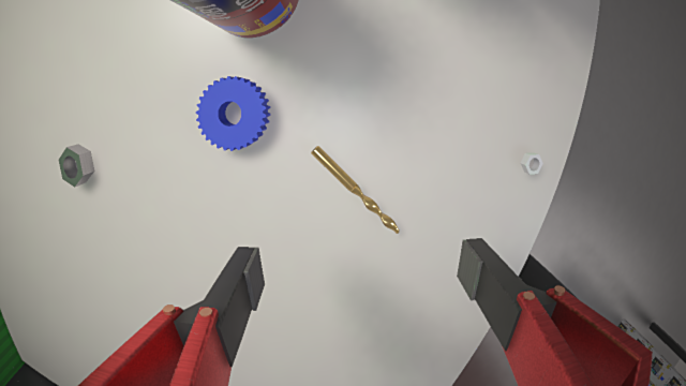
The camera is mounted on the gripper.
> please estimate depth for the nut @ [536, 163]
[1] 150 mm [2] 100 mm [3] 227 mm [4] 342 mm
[3] 227 mm
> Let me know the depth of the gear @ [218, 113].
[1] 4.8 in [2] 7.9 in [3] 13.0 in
[2] 7.9 in
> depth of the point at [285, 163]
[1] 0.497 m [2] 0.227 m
[2] 0.227 m
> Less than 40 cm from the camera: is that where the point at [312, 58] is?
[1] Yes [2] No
[1] Yes
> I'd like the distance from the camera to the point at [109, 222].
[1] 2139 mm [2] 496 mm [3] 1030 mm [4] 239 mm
[4] 239 mm
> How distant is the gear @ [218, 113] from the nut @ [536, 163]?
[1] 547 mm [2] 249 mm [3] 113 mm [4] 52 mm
[2] 249 mm
